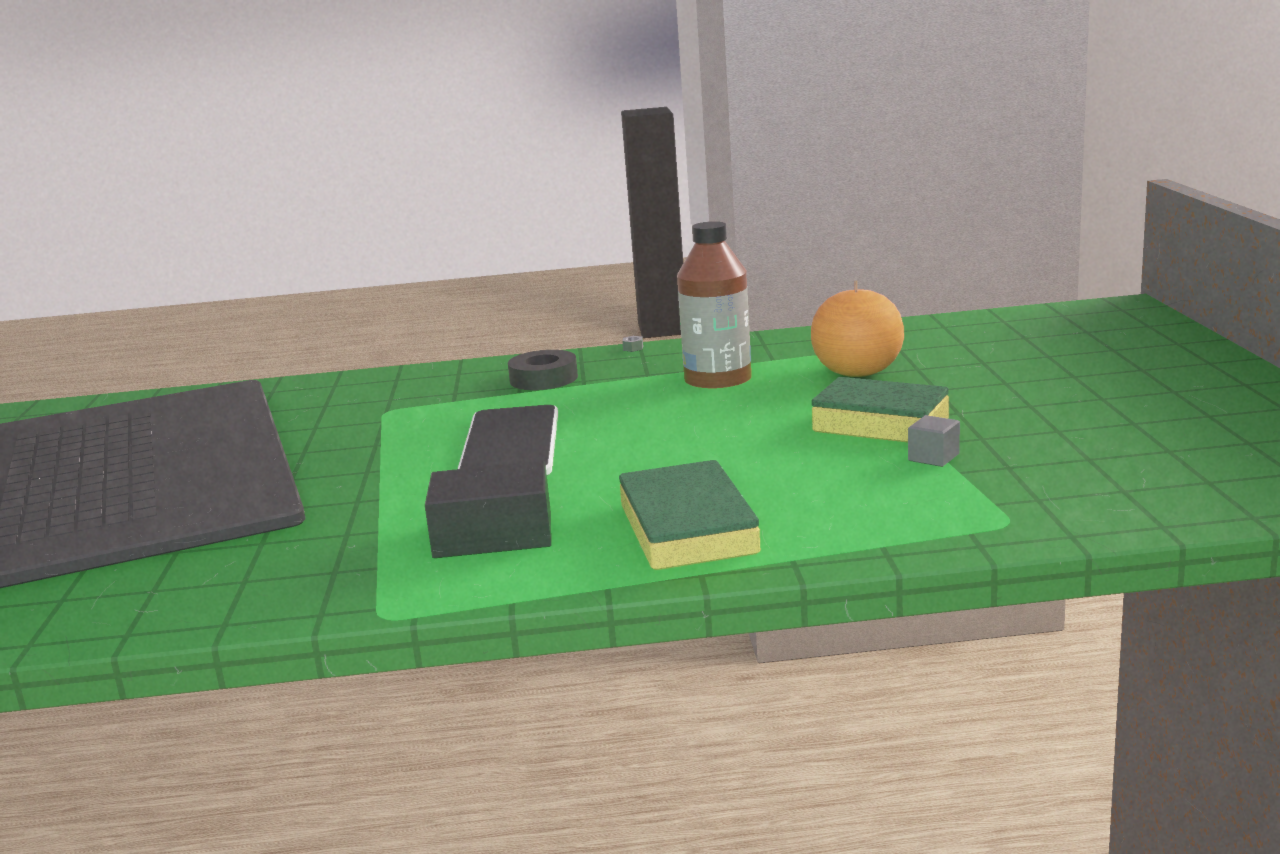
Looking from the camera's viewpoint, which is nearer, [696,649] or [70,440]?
[70,440]

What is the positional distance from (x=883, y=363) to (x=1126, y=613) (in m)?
0.542

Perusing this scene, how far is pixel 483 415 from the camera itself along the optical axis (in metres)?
1.114

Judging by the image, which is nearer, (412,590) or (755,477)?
(412,590)

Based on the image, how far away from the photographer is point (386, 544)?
90.2 cm

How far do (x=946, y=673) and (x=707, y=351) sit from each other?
141.4 centimetres

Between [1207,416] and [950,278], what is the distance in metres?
1.240

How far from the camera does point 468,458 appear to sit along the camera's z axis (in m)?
1.021

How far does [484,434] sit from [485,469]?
6.52 inches

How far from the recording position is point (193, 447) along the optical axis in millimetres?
1085

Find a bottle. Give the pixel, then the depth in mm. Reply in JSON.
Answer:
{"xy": [714, 311], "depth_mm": 1135}

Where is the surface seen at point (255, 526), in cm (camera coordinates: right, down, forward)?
(-27.4, 7.1, 93.2)

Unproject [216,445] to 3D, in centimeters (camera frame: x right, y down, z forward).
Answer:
(-35.2, 1.5, 108.5)

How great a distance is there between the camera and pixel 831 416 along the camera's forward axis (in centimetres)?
102.6

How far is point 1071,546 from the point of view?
820mm

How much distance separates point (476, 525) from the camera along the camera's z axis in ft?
2.844

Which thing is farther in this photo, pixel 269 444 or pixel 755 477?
pixel 269 444

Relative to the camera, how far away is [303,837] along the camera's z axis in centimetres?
206.5

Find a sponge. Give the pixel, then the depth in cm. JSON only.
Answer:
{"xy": [876, 407], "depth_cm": 100.5}
